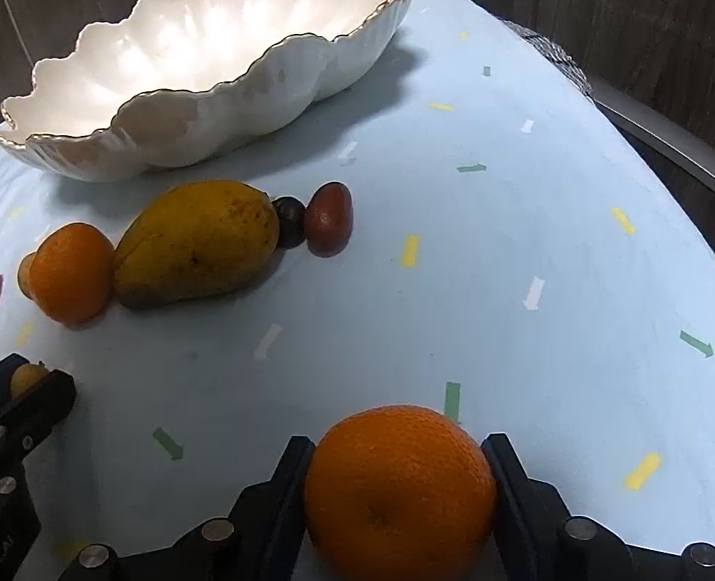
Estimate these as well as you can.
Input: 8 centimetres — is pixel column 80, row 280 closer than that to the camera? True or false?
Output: False
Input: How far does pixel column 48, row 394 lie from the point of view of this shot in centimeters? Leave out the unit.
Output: 13.3
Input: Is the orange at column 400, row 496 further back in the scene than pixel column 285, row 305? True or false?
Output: False
